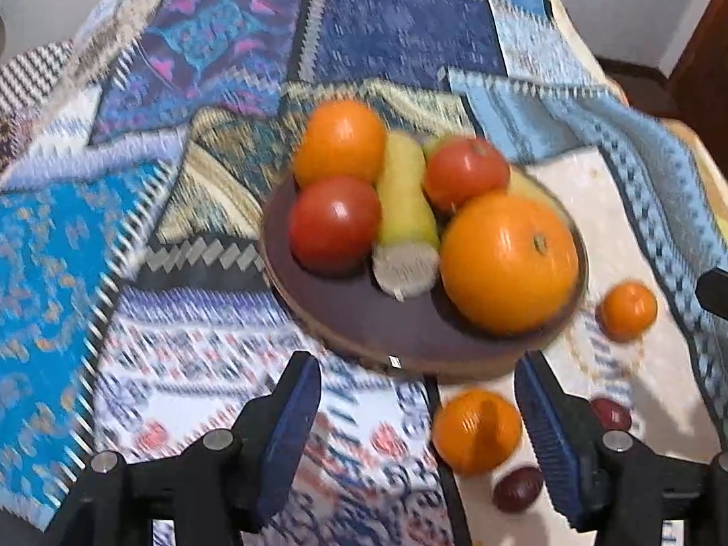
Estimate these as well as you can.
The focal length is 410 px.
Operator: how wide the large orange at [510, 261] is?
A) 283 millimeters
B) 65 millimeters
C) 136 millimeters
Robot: B
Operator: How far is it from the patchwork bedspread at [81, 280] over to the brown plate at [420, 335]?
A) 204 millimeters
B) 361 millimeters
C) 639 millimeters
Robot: A
